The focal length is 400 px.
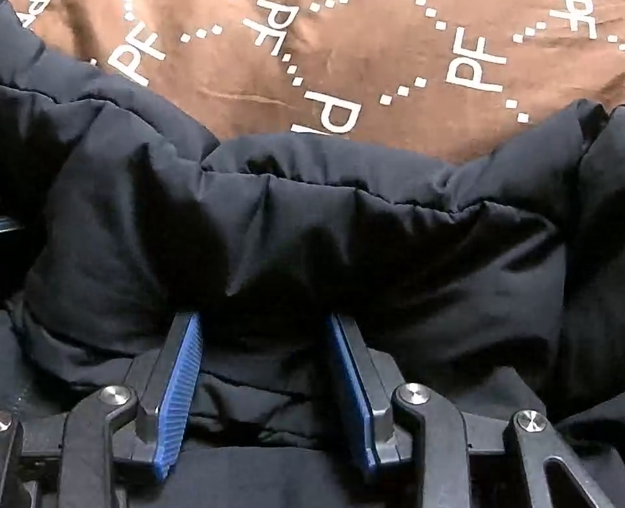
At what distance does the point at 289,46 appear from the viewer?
0.573 feet

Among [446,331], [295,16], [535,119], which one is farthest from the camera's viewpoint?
[295,16]

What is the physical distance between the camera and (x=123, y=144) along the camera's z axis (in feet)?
0.334

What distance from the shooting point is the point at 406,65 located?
6.33 inches

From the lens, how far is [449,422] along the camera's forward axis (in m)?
0.073

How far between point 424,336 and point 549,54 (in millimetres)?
146

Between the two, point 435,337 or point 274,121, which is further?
point 274,121

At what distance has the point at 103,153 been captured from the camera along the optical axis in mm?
100

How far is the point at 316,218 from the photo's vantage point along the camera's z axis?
0.341ft

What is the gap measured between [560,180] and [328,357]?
0.085m

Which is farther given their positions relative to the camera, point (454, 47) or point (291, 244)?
point (454, 47)

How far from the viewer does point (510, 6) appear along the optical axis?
0.514ft

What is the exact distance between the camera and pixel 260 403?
0.104 meters

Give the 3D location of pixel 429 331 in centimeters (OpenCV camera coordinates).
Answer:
(3.1, 2.1, 10.3)

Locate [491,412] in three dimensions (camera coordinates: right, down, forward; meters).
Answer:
(0.048, 0.042, 0.093)

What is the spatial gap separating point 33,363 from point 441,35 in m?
0.211

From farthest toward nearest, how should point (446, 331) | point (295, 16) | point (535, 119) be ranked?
point (295, 16) → point (535, 119) → point (446, 331)

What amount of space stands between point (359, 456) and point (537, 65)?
6.81 inches

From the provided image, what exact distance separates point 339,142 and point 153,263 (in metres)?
0.065

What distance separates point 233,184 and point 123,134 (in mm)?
37

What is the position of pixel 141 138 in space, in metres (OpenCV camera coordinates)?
(-0.049, -0.033, 0.104)

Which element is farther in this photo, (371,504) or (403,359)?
(403,359)

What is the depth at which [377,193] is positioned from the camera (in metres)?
0.105
